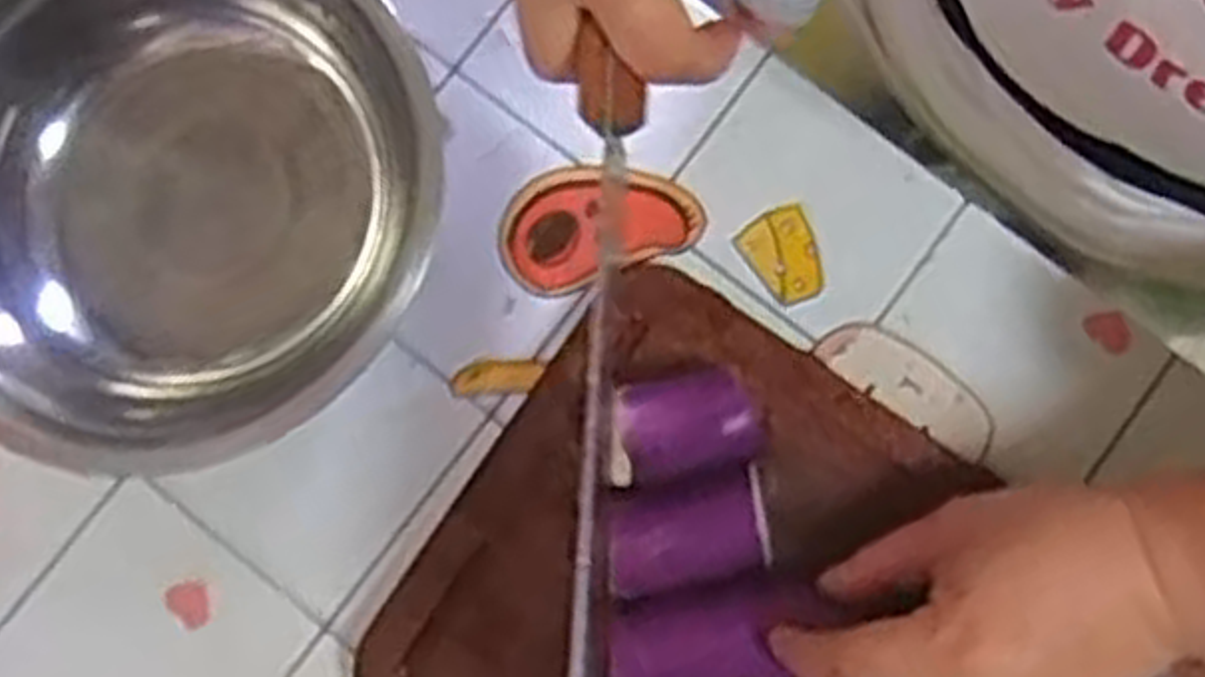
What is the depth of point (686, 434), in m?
0.50
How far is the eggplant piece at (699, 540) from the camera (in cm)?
51.2
